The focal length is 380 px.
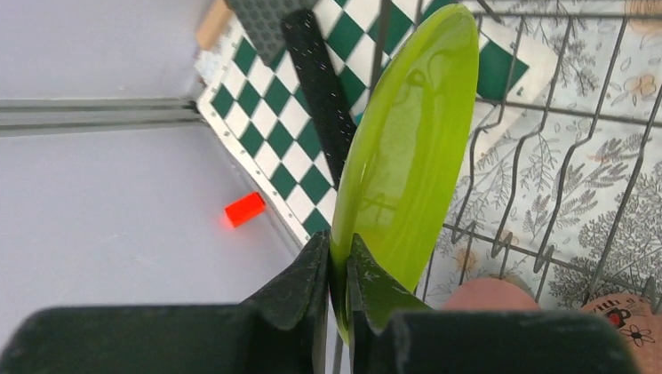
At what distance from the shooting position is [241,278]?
19.36 inches

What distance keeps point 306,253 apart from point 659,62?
27.2cm

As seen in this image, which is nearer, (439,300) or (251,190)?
(439,300)

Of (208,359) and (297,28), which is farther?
(297,28)

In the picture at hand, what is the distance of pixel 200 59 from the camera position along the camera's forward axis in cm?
54.6

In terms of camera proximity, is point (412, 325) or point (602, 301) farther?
point (602, 301)

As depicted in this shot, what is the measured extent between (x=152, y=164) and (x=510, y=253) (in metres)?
0.456

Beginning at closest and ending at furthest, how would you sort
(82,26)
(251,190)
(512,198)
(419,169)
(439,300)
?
(419,169) → (512,198) → (439,300) → (82,26) → (251,190)

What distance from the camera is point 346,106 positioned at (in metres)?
0.390

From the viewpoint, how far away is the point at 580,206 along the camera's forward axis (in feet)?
0.923

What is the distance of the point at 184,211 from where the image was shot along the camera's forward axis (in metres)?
0.509

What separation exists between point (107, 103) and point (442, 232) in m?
0.462

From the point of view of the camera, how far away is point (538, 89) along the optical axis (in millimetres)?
285

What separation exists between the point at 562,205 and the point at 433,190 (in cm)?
14.7

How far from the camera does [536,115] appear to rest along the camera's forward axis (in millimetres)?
290

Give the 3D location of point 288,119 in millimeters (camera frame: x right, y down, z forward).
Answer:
(-50, -80, 457)

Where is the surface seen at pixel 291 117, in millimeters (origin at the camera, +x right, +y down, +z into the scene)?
(-47, -81, 453)

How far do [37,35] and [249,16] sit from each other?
218mm

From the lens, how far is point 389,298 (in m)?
0.082

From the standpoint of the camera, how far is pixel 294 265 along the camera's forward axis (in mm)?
107

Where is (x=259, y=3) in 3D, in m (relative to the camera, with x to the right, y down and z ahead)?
(-0.081, -0.209, 0.439)

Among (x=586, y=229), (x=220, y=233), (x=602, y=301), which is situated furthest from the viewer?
(x=220, y=233)

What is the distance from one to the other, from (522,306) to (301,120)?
0.294m
